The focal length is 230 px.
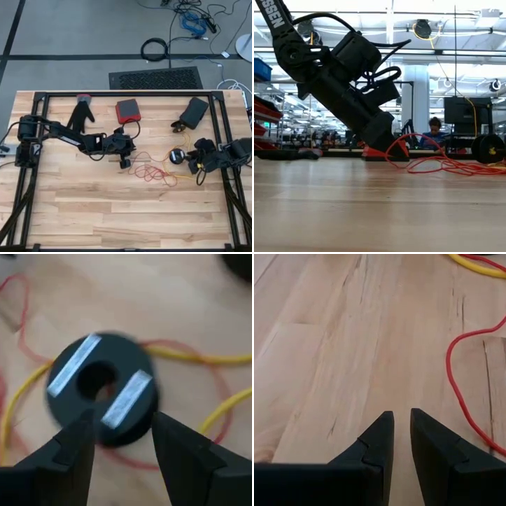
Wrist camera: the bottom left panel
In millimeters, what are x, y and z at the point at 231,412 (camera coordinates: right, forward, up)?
(63, 141, -19)

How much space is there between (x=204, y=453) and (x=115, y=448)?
0.286 ft

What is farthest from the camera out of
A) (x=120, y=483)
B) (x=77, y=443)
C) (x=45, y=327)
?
(x=45, y=327)

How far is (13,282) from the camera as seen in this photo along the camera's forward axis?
24.2cm

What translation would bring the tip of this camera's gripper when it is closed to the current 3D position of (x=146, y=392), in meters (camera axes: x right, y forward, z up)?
(0.010, 0.010, 0.012)

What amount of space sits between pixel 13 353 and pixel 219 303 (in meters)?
0.177

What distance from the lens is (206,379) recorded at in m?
0.152

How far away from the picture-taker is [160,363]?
164 millimetres

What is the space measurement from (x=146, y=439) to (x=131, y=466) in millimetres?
19

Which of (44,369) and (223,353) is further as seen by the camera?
(44,369)

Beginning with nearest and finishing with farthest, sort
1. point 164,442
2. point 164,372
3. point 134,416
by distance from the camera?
point 164,442, point 134,416, point 164,372

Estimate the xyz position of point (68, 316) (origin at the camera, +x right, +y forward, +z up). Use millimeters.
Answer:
(-53, 203, 58)

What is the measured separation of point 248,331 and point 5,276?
254 mm

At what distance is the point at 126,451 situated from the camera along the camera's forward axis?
0.145 m

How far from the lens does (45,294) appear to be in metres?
0.222

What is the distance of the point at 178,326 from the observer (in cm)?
17.2

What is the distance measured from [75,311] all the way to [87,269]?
0.170 feet

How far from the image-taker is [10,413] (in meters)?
0.175

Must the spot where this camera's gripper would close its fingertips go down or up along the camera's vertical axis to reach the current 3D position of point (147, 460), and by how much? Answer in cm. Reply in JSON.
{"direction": "down", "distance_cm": 3.0}

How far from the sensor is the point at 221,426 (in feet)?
0.457

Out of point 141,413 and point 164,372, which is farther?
point 164,372

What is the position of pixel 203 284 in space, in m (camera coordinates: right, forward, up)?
(0.059, 0.182, 0.074)

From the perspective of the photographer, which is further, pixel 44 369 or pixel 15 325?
pixel 15 325

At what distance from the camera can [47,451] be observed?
2.49 inches

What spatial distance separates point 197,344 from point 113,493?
0.369ft

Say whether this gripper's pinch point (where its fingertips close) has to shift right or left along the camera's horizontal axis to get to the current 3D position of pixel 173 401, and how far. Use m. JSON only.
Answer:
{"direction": "right", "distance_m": 0.031}

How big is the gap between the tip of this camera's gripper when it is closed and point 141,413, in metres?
0.009
